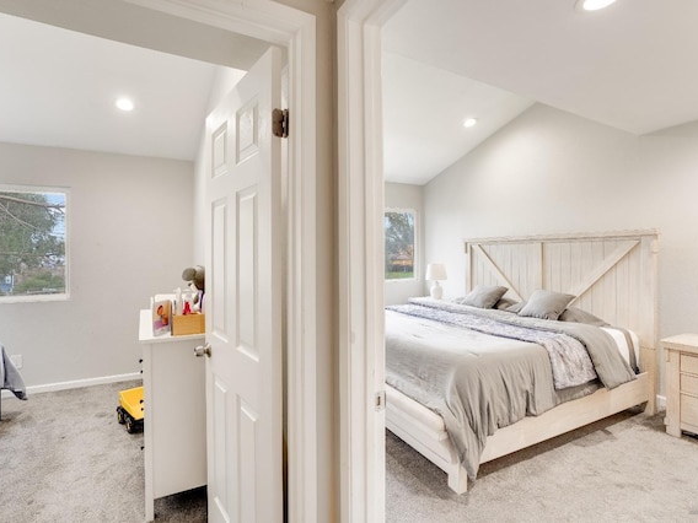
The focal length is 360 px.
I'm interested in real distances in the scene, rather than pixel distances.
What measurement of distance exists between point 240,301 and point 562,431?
2.43 metres

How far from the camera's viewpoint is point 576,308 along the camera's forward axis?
11.7 ft

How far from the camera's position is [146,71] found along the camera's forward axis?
2794mm

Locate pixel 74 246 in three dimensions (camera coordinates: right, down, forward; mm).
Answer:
(-2723, -152, 3452)

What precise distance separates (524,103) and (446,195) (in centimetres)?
158

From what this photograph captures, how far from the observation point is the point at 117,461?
90.3 inches

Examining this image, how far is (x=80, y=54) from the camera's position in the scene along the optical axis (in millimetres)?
2532

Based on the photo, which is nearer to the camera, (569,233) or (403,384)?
(403,384)

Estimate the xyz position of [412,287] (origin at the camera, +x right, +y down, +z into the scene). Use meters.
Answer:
(1.00, 0.42, 5.71)

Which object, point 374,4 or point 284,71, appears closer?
point 374,4

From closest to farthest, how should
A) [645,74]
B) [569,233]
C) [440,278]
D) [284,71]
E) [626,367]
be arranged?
[284,71]
[645,74]
[626,367]
[569,233]
[440,278]

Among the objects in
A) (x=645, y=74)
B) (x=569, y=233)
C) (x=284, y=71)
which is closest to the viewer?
(x=284, y=71)

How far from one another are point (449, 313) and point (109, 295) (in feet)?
11.5

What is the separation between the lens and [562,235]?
3.83m

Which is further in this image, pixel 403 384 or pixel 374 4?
pixel 403 384

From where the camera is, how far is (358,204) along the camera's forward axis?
1112mm

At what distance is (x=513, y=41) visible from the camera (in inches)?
81.4

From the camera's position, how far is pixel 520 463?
7.59 ft

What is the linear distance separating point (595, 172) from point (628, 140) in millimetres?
364

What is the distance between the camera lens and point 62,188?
3.40 meters

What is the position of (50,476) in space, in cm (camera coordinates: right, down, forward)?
(-182, 131, 212)

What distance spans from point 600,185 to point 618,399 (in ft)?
6.47

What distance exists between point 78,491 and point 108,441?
0.58 meters
